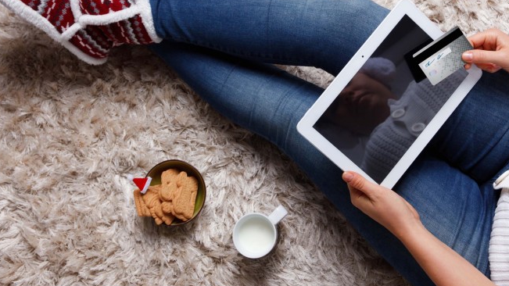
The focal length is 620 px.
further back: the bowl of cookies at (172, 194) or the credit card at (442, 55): The bowl of cookies.
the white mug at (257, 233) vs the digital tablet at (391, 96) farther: The white mug.
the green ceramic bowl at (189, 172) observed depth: 41.4 inches.
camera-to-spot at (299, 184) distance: 43.1 inches.
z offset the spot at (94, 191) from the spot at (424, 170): 6.5 inches.
